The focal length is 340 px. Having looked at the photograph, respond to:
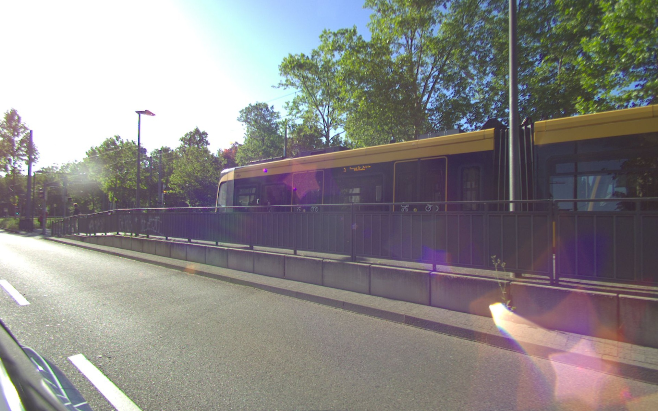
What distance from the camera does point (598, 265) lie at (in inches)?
142

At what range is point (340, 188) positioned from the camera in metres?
12.9

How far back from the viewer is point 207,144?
232 feet

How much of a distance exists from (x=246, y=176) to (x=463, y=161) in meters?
8.71

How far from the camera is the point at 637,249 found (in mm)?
3392

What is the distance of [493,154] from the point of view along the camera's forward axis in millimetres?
7882

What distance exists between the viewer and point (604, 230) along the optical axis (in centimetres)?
359

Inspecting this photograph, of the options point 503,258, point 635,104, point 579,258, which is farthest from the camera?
point 635,104

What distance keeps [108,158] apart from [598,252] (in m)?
53.3

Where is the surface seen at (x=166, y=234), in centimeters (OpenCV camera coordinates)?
(-480, 88, 1042)

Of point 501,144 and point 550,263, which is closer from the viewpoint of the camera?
point 550,263

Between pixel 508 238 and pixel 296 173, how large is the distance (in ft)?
28.4

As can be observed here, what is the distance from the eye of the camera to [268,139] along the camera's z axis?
41.7 m

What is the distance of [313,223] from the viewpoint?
21.0 ft

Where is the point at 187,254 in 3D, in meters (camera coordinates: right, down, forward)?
(-3.65, 1.31, 9.17)

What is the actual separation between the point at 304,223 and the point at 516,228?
365 centimetres

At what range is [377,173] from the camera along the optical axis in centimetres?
972

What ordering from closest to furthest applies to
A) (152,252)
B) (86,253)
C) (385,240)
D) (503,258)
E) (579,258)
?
(579,258)
(503,258)
(385,240)
(152,252)
(86,253)

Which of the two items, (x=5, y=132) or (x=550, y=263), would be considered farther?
(x=5, y=132)

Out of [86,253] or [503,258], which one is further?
[86,253]

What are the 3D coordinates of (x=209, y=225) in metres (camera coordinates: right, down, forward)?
(-2.94, 0.52, 8.76)

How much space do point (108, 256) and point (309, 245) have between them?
27.4 ft

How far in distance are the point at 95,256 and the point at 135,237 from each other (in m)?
1.44
